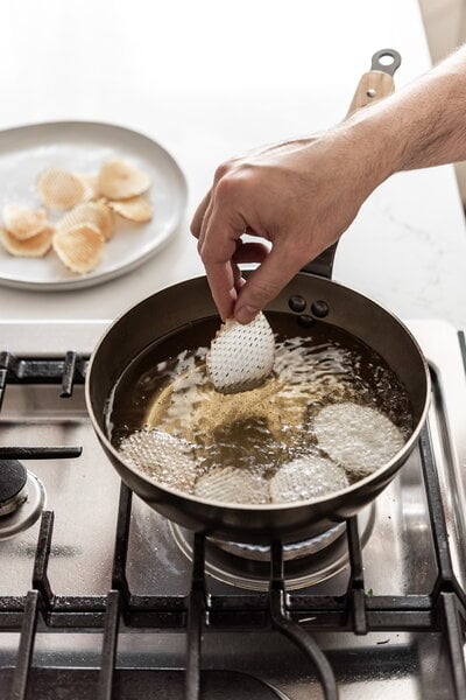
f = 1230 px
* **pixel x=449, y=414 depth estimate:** 94.1 centimeters
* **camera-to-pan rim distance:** 76.7 centimeters
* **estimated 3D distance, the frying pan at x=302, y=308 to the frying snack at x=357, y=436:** 14.2 centimeters
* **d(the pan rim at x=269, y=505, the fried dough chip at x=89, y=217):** 46.5 centimeters
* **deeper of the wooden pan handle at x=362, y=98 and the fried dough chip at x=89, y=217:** the fried dough chip
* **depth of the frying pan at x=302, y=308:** 97.2 centimeters
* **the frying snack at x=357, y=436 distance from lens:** 87.2 centimeters
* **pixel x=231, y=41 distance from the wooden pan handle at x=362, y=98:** 45.3 centimeters
